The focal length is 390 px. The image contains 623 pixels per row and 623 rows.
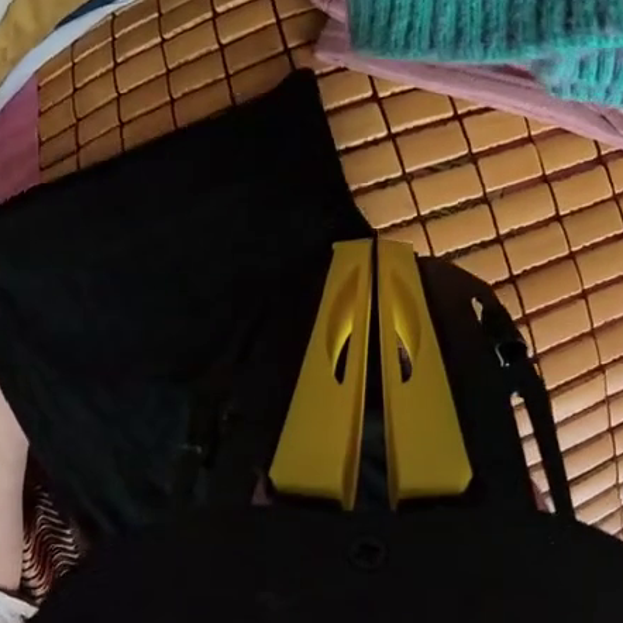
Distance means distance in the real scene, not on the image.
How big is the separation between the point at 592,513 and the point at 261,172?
0.310m

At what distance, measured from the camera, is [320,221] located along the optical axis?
0.207 m

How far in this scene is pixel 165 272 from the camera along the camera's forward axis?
0.758 feet

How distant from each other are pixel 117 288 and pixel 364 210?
0.163 metres

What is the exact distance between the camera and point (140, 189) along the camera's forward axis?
0.742 ft

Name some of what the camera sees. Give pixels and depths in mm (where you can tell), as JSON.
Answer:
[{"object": "pants", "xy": [157, 286], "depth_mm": 236}, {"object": "pink folded garment", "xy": [537, 95]}]

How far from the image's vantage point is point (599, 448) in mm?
204

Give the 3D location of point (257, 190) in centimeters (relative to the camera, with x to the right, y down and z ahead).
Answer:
(-3.1, -6.6, 21.1)

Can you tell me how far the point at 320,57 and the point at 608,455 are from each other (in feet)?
1.005

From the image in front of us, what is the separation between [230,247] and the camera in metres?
0.219

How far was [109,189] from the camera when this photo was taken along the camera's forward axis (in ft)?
0.760

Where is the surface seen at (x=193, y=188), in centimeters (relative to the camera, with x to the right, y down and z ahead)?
(-7.0, -6.9, 21.8)

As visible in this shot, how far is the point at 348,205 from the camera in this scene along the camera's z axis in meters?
0.204

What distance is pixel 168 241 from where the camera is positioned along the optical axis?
0.225 m
